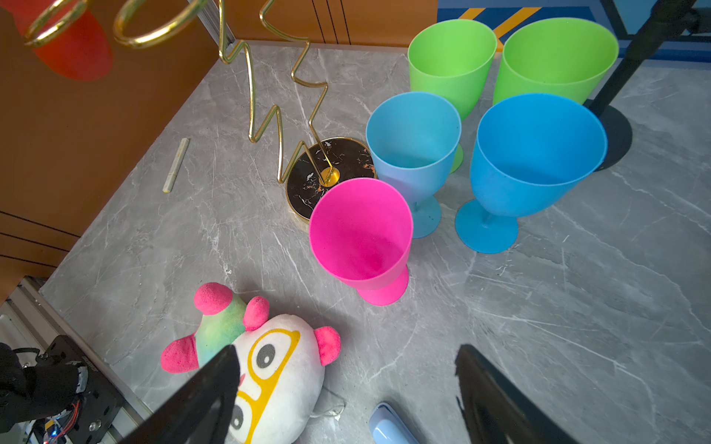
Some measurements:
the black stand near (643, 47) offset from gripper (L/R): 290 millimetres to the right
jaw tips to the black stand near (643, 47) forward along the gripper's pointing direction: 219 millimetres
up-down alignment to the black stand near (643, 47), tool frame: 115 millimetres up
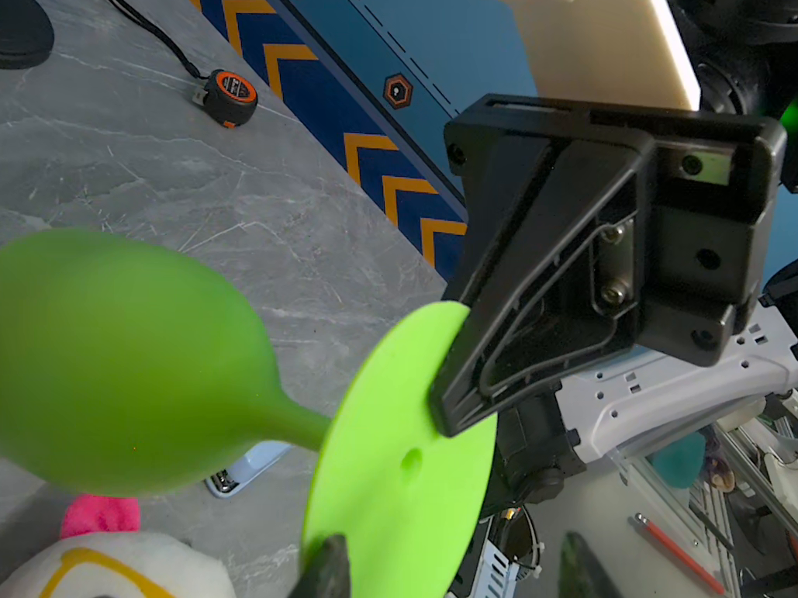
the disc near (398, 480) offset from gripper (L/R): 12 millimetres to the left
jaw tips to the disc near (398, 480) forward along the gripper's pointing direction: 25 millimetres
